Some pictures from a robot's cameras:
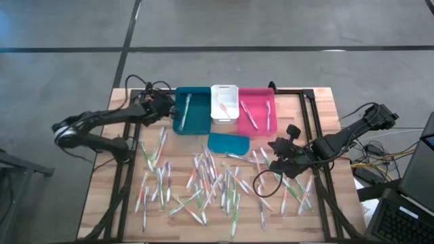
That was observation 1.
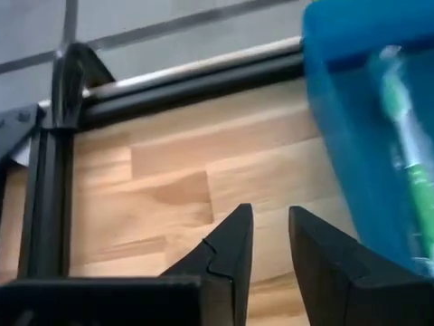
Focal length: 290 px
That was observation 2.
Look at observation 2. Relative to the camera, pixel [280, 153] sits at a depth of 205 mm.
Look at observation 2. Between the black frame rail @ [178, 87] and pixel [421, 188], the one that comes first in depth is pixel [421, 188].
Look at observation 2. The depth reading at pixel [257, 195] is 198 mm.
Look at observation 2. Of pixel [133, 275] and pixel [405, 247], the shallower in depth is pixel [405, 247].
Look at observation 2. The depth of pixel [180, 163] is 220 mm.
